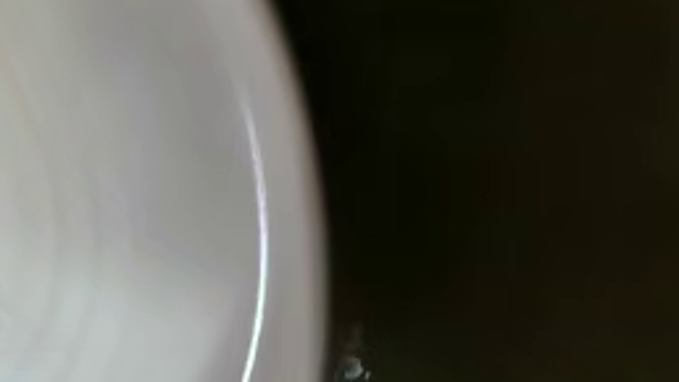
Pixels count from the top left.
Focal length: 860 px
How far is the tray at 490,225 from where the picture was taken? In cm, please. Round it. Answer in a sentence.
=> Seen from the camera, the tray at 490,225 lies at a depth of 13 centimeters.
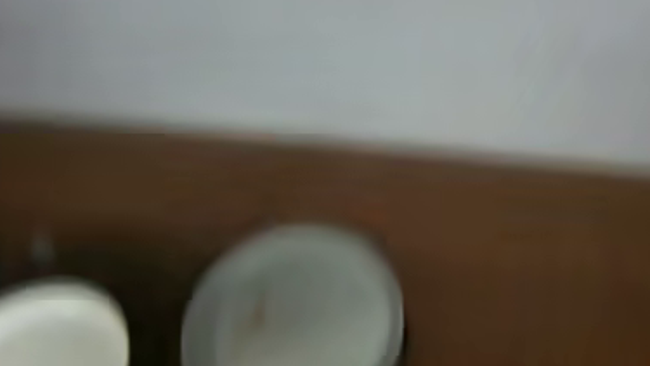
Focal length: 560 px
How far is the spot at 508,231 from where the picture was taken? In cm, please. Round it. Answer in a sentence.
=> Seen from the camera, the spot at 508,231 lies at a depth of 54 centimeters.
